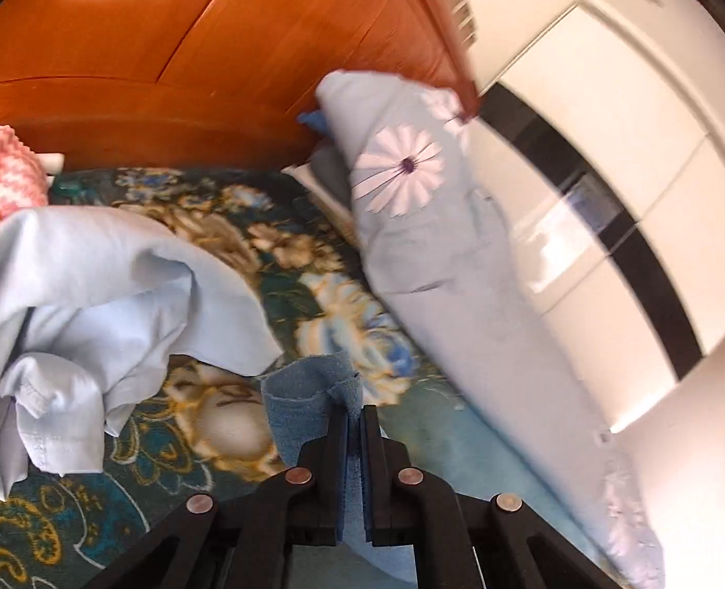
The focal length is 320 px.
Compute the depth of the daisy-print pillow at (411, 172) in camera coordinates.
433 millimeters
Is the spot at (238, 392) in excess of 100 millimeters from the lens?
Yes
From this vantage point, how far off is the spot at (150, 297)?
129 millimeters
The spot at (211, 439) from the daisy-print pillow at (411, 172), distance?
410 millimeters
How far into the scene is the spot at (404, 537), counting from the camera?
59 millimeters
